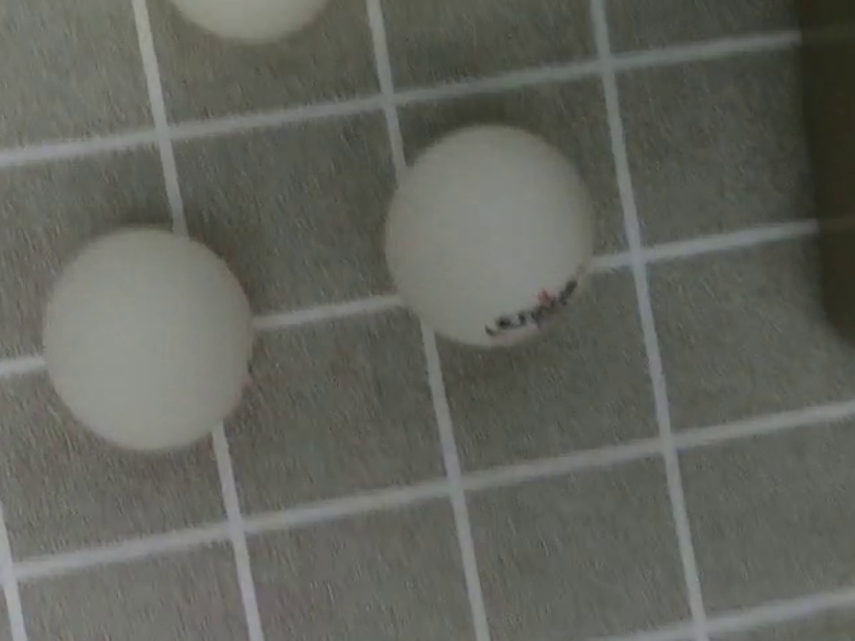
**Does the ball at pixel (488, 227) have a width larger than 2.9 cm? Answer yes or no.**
Yes.

